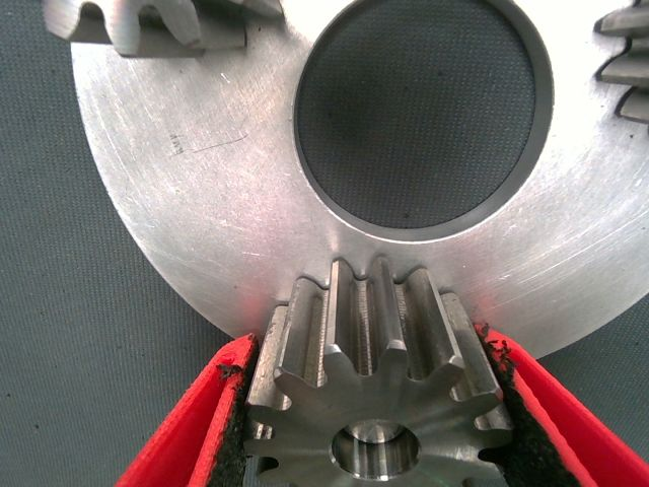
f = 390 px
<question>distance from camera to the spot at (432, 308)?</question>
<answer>Around 8.1 centimetres.</answer>
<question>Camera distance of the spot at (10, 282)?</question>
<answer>Estimated at 10.7 centimetres.</answer>
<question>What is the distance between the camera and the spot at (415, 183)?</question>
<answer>Roughly 8.9 centimetres.</answer>
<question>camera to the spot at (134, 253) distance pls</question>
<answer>Close to 10.1 centimetres.</answer>
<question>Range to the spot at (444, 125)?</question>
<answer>Its depth is about 8.4 centimetres.</answer>
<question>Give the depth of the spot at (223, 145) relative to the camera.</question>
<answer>It's roughly 8.0 centimetres from the lens.</answer>
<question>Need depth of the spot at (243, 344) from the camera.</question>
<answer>9.1 centimetres or so.</answer>
